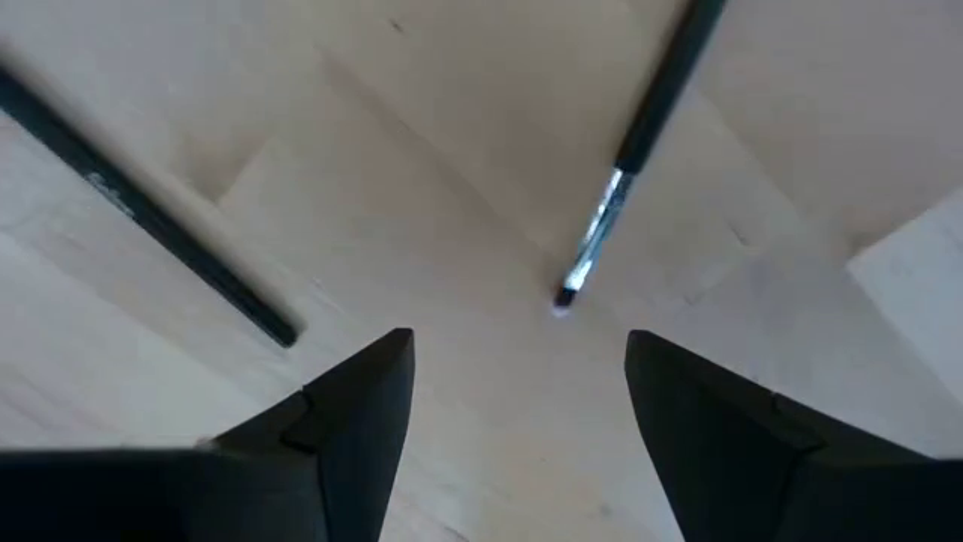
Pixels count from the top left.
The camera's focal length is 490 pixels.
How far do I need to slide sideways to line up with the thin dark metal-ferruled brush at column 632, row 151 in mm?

The TCP must translate sideways to align with the thin dark metal-ferruled brush at column 632, row 151, by 22 mm right.

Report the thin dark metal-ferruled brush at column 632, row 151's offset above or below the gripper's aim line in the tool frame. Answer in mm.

In the end effector's frame, the vertical correction needed to align with the thin dark metal-ferruled brush at column 632, row 151 is 42 mm up.

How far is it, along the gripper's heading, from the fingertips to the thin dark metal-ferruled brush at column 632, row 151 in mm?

The axial distance from the jaws to the thin dark metal-ferruled brush at column 632, row 151 is 11 mm.

